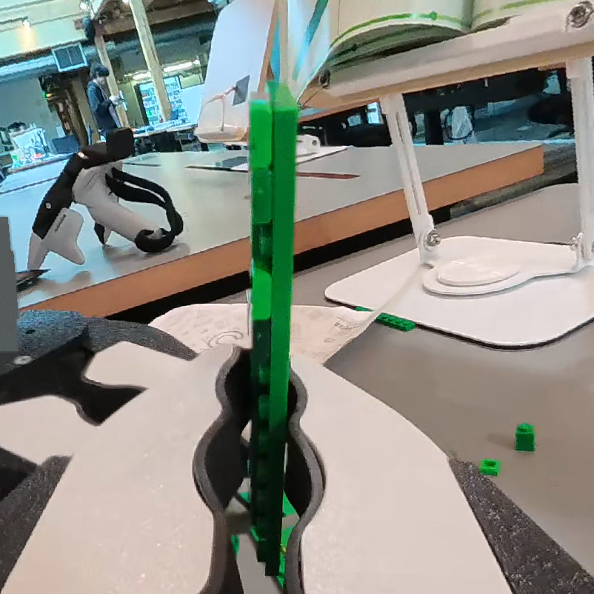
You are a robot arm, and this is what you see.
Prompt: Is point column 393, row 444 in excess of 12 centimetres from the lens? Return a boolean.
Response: False

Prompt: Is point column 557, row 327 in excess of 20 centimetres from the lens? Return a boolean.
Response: True

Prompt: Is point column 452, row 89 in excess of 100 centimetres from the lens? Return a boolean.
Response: True

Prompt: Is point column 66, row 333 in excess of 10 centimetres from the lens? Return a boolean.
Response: True

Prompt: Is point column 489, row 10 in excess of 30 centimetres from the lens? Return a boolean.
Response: True

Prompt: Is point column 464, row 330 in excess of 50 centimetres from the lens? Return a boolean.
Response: False

